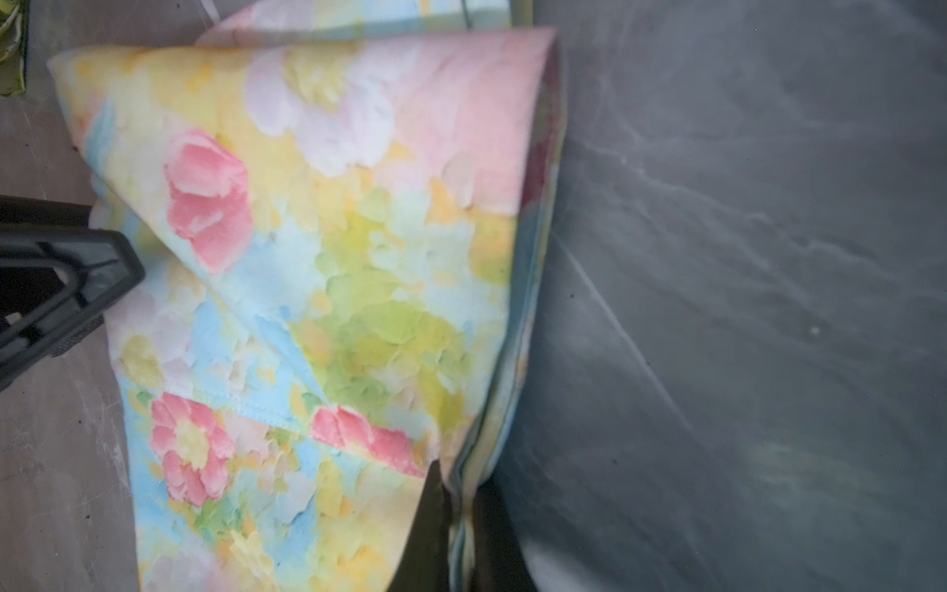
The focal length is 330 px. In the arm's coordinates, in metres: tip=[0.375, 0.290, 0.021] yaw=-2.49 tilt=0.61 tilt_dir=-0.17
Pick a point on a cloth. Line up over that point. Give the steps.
Cloth: pixel (323, 186)
Going straight down, the gripper lands at: (477, 463)
Offset right in the image ≈ -0.026 m
Offset up in the image ≈ 0.074 m
Image right, in the arm's axes = (cos(yaw), sin(yaw)) = (cos(-2.49), sin(-2.49)) = (-0.795, -0.606)
Image up, in the arm's axes = (-sin(yaw), cos(yaw)) = (0.606, -0.795)
Move = offset right × image right + offset up × image up = -0.026 × (-0.795, -0.606) + 0.074 × (0.606, -0.795) = (0.066, -0.043) m
Target = tip + move = (0.375, 0.290) + (0.066, -0.043) = (0.441, 0.247) m
Length of the move = √(0.066² + (-0.043)²) = 0.079 m
Already lined up (within 0.02 m)? 0.079 ≥ 0.02, so no
